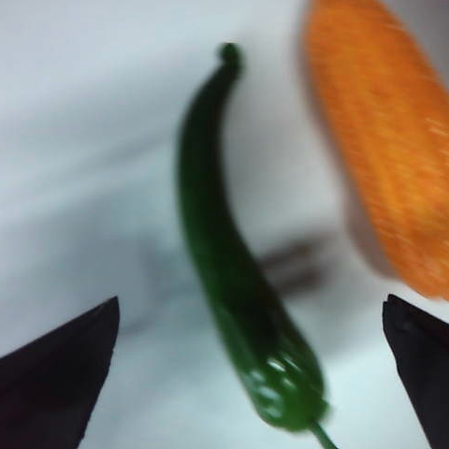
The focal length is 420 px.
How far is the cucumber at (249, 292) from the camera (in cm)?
17.2
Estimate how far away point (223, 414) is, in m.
0.19
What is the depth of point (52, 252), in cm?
19.3
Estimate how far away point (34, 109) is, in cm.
19.8
